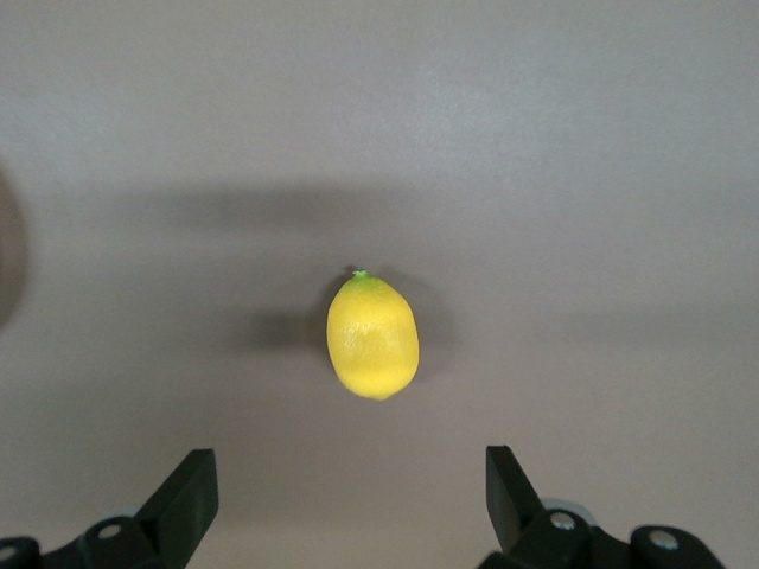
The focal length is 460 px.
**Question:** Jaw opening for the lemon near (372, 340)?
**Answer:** Best guess: 0.062m.

